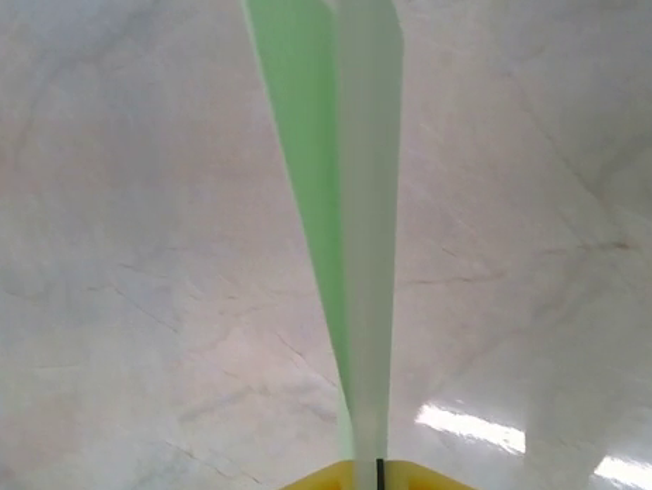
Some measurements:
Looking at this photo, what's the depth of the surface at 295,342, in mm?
228 millimeters.
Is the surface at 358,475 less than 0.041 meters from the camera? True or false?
False.
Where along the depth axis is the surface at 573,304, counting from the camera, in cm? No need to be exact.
15 centimeters.
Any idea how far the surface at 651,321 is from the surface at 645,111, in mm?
55 millimeters.
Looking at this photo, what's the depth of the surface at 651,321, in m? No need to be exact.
0.14 meters.
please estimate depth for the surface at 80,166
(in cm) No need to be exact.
32 centimeters.
